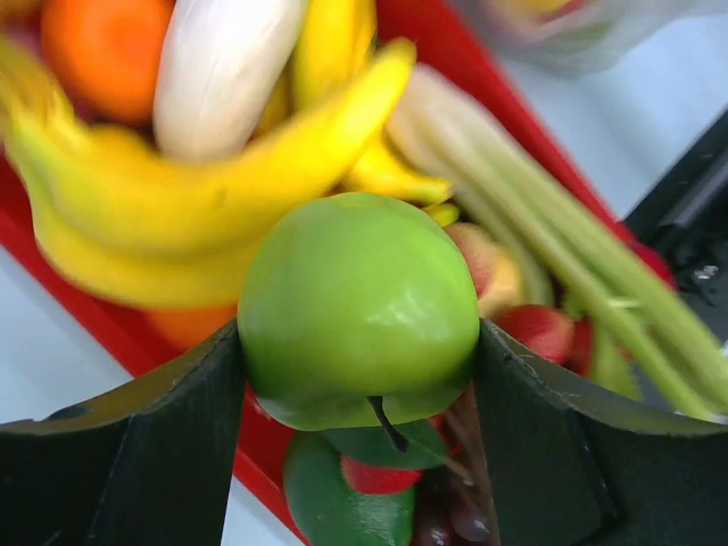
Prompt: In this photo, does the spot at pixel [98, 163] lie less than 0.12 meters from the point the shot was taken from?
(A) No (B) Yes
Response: A

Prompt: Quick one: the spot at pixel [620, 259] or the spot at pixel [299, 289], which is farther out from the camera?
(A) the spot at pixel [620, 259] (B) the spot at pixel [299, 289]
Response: A

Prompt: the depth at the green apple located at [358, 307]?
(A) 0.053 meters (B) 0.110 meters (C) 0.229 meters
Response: B

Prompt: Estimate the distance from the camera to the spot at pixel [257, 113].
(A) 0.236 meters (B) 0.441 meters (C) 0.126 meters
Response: A

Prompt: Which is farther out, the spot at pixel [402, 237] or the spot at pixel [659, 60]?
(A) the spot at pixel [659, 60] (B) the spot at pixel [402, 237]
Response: A

